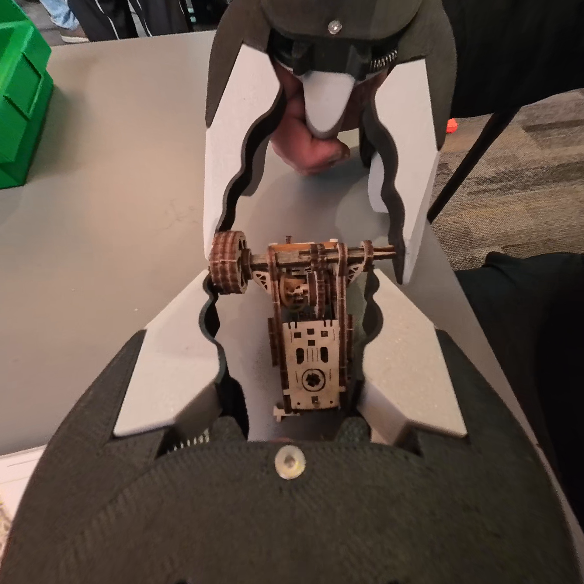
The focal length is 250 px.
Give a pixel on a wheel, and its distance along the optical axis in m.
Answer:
(228, 263), 0.112 m

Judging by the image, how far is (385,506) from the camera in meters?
0.043

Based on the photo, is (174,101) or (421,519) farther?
(174,101)

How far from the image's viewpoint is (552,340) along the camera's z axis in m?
0.173

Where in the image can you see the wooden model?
(305,319)

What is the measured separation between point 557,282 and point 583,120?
77.19 inches

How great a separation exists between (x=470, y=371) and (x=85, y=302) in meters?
0.240

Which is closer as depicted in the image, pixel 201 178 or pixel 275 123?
pixel 275 123

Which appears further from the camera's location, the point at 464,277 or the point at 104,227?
the point at 464,277

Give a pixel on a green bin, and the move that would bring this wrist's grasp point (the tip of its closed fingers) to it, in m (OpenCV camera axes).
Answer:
(19, 104), offset (-0.257, -0.161, 0.079)

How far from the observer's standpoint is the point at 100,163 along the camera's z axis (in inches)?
9.87

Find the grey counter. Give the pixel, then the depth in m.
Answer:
(110,221), 0.219 m

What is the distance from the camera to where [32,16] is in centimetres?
202.2

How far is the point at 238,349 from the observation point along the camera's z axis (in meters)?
0.170

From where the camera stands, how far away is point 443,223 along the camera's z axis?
105.2 centimetres

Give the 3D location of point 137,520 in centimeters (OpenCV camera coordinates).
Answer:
(-2.6, 3.9, 4.2)

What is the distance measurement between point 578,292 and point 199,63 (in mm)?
482

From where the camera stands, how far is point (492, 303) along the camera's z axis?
0.205 m

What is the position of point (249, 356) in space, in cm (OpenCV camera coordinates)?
(-2.9, 4.4, 16.8)

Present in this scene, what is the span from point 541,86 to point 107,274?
1.269ft

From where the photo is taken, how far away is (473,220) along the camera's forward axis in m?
1.054
